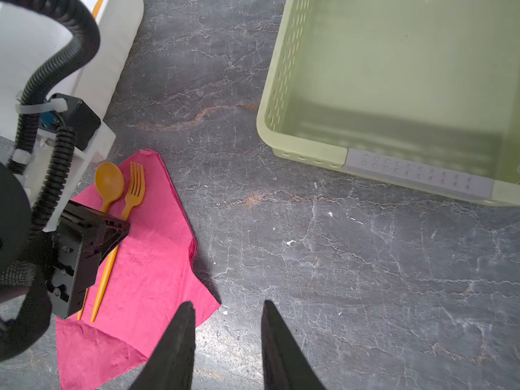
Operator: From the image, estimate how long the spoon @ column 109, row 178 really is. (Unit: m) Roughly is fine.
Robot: ~0.05 m
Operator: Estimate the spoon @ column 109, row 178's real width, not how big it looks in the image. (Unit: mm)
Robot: ~33 mm
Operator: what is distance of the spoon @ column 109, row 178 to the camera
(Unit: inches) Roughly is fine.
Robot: ~11 in
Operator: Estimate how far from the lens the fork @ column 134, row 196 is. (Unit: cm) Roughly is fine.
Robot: ~28 cm
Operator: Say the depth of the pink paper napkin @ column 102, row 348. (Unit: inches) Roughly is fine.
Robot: ~10 in
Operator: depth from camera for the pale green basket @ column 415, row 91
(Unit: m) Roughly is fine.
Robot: ~0.23 m
